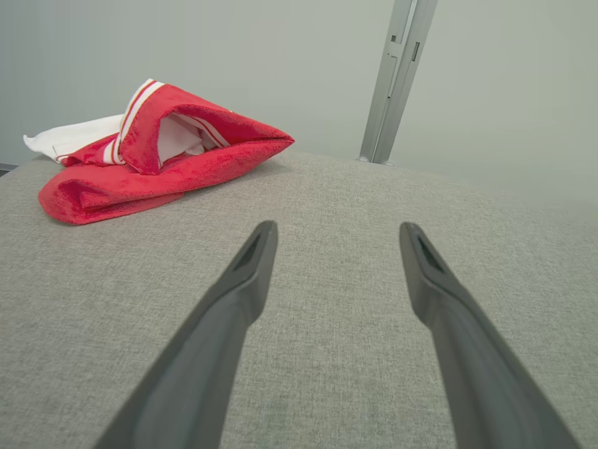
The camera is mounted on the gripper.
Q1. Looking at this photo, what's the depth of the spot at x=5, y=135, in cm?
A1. I'd estimate 79.1 centimeters.

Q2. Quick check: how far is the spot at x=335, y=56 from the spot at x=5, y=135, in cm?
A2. Roughly 84.0 centimeters in a straight line.

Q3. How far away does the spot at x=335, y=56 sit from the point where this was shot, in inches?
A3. Depth: 23.7 inches.

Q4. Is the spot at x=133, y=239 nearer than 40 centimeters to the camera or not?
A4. yep

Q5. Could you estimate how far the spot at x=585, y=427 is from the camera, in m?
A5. Estimated at 0.159 meters.

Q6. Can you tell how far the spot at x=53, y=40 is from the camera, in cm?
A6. 64.3 centimeters or so.

